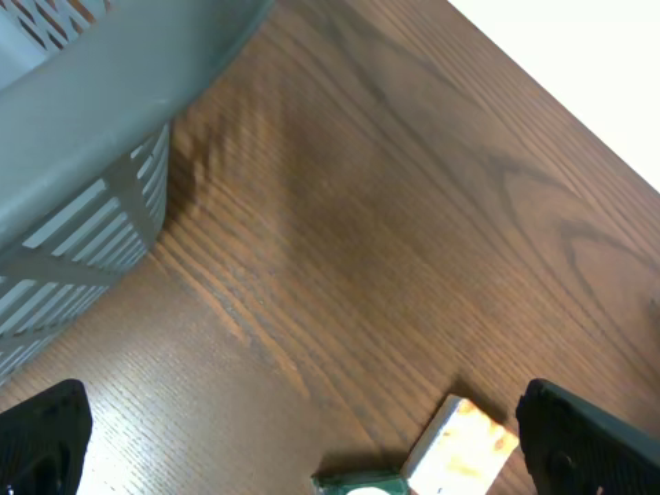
In the end effector's frame, what displacement reaches the grey basket @ (11, 186)? Report lengths in millimeters. Reply in plain English. The grey basket @ (11, 186) is 51 mm left, 47 mm up and 5 mm forward.
